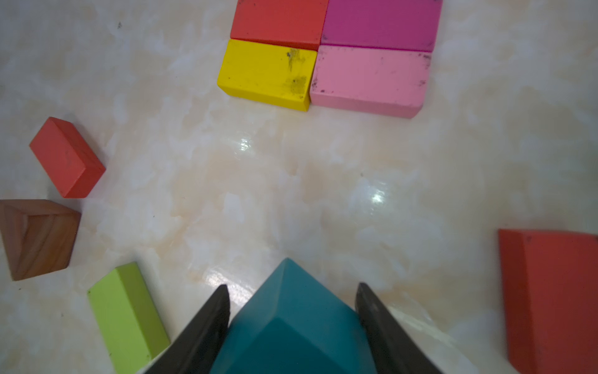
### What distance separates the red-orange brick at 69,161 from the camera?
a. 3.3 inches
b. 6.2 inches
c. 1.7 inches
b.

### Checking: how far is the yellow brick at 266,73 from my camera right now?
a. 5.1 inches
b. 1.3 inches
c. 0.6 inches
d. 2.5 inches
a.

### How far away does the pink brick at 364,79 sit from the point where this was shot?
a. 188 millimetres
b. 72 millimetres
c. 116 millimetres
c.

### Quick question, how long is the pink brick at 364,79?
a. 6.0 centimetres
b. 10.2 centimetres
a.

